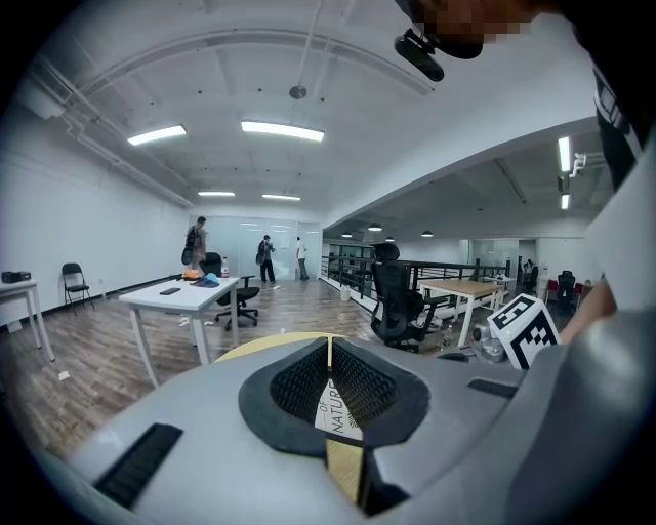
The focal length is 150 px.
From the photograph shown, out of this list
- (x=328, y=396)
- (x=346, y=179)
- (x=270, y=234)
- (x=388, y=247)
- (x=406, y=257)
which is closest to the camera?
(x=328, y=396)

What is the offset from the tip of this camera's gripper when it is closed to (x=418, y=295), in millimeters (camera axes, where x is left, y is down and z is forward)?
(-887, 283, 1298)

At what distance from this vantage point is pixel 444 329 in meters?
2.040

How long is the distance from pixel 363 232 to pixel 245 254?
4.744m

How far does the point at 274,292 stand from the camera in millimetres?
3820

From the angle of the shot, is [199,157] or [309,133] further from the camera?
[199,157]

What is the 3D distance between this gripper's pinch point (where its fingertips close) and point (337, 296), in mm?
3779

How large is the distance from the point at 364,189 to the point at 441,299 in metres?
2.817

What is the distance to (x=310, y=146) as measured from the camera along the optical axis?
3.233 metres

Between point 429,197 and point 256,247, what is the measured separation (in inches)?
261.57

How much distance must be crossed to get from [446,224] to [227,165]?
27.473ft

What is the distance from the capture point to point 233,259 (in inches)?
203.50

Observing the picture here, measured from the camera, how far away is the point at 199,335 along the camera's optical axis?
678 millimetres

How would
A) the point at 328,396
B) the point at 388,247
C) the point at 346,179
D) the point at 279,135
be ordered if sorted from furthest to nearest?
the point at 346,179
the point at 279,135
the point at 388,247
the point at 328,396

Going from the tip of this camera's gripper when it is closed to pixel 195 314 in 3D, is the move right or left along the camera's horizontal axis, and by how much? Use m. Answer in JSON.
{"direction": "left", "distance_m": 0.724}

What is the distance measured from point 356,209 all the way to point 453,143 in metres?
2.471

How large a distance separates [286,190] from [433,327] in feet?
19.907

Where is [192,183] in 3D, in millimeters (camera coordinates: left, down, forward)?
(4986, -2892, 4195)

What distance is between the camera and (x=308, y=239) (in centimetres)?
599.3

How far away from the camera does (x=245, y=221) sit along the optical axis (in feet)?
17.421

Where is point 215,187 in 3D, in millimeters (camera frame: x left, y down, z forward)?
(4292, -2851, 4779)

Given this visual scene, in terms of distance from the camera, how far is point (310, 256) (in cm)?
602.2

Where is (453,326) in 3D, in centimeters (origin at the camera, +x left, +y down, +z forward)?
(-210.5, 109.2, 210.3)

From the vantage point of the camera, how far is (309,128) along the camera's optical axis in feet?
5.958

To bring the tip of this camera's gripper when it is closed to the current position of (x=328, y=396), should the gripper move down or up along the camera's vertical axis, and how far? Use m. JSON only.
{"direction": "down", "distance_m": 0.279}

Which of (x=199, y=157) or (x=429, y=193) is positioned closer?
(x=199, y=157)

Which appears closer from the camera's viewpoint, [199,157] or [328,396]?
[328,396]
